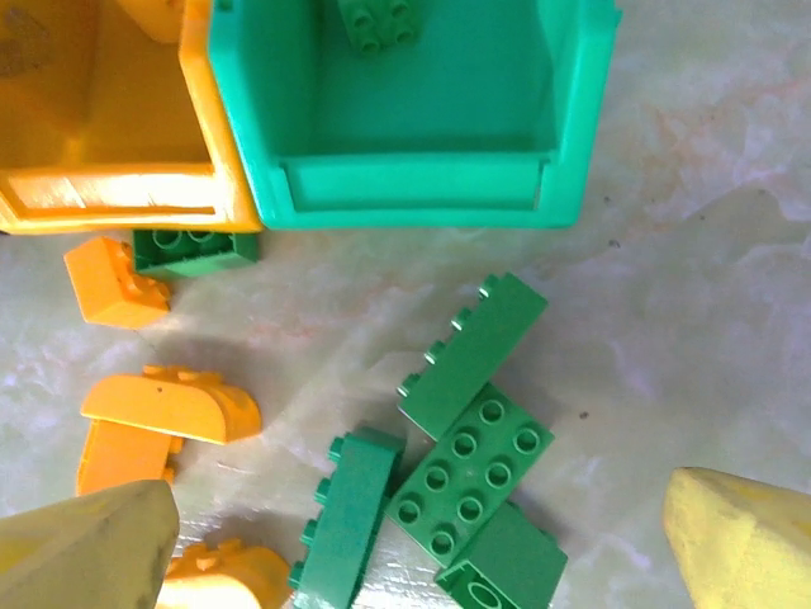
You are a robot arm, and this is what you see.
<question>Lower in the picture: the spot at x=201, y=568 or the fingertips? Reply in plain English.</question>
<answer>In the picture, the spot at x=201, y=568 appears lower than the fingertips.</answer>
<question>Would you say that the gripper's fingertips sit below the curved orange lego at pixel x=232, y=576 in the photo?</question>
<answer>No.</answer>
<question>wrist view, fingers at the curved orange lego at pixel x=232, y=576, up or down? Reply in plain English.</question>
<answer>Down, toward the curved orange lego at pixel x=232, y=576.</answer>
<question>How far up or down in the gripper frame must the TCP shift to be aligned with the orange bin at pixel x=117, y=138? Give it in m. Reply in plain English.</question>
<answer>Should be 0.046 metres up.</answer>
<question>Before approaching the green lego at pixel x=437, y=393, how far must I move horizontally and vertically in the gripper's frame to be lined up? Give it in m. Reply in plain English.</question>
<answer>It's 0.008 metres right and 0.030 metres down in the gripper's frame.</answer>
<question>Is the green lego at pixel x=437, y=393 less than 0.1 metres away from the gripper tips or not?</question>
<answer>Yes</answer>
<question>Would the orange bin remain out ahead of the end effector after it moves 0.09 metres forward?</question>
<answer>Yes</answer>
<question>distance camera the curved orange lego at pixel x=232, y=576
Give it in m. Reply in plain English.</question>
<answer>0.178 metres.</answer>
